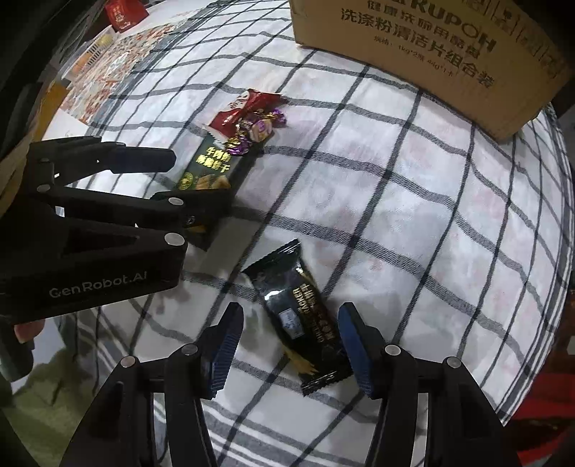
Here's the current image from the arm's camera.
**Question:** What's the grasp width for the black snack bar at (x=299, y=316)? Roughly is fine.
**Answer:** 0.03 m

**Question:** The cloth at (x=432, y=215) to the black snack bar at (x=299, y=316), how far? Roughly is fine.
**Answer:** 0.11 m

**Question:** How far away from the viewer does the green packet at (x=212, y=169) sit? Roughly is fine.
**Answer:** 0.14 m

